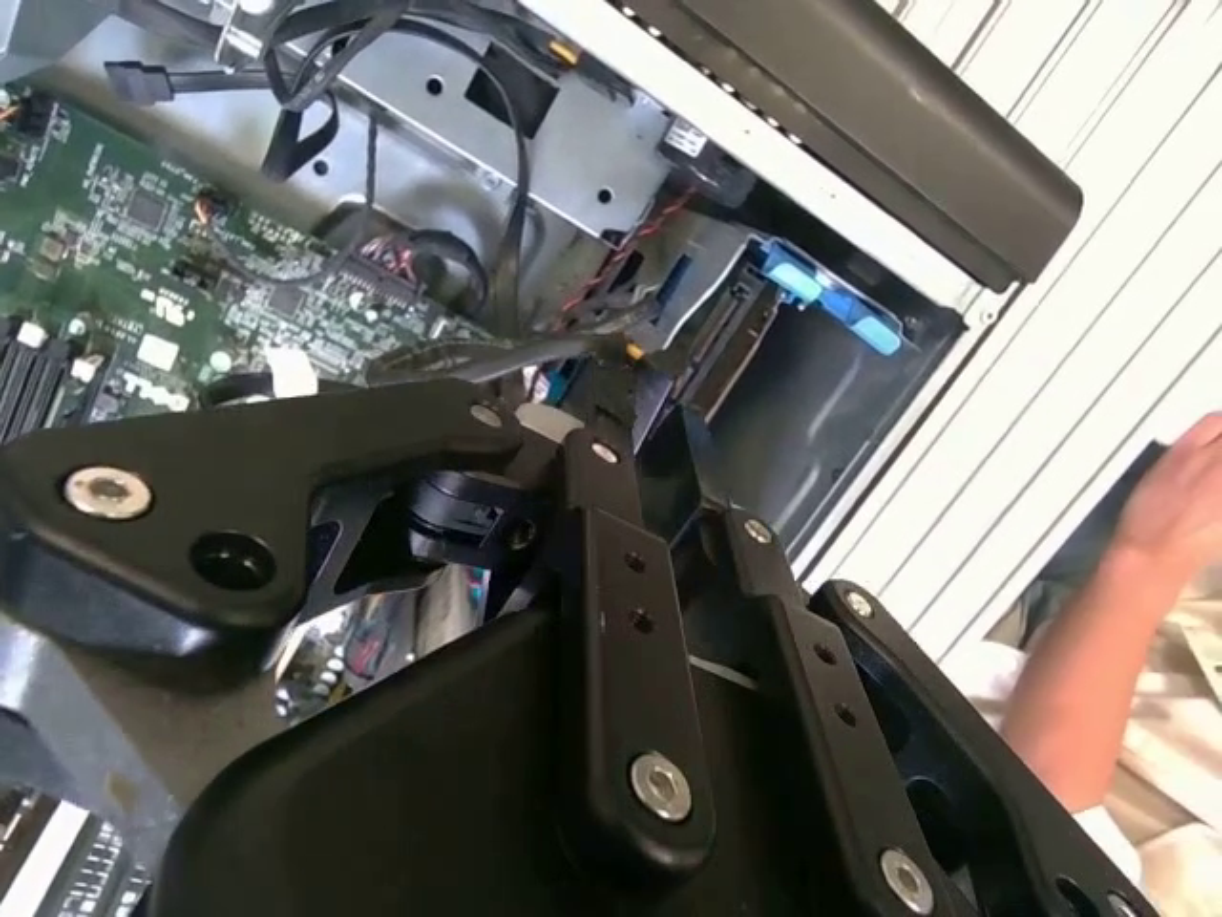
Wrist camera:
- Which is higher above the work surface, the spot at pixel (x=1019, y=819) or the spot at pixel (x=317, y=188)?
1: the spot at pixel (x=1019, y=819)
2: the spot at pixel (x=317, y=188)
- 1: the spot at pixel (x=1019, y=819)
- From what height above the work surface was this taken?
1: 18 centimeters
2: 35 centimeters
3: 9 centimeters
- 2: 35 centimeters
